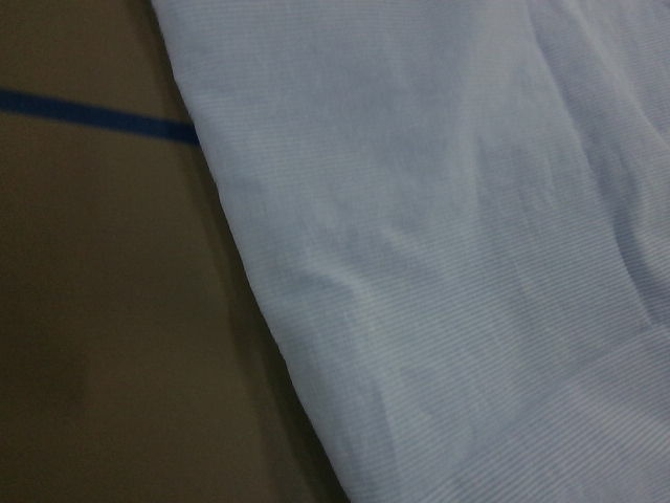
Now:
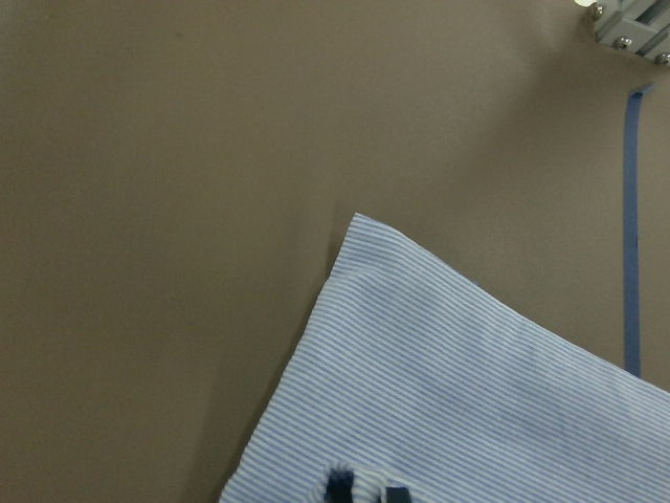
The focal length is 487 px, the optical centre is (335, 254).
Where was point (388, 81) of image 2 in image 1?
out of view
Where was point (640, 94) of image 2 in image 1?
out of view
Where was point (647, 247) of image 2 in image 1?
out of view
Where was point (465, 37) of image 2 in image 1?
out of view
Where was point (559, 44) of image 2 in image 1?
out of view
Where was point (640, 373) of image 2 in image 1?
out of view
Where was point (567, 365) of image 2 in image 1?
out of view
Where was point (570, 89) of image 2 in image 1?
out of view
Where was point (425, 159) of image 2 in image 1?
out of view
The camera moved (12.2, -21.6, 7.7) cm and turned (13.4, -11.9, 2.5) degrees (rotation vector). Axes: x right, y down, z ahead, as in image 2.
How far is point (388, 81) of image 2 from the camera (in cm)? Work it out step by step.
Same point in image 1: out of view, so can't triangulate
Estimated depth ≈ 27.8 cm
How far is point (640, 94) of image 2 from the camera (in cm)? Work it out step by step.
Same point in image 1: out of view, so can't triangulate
Estimated depth ≈ 31.7 cm
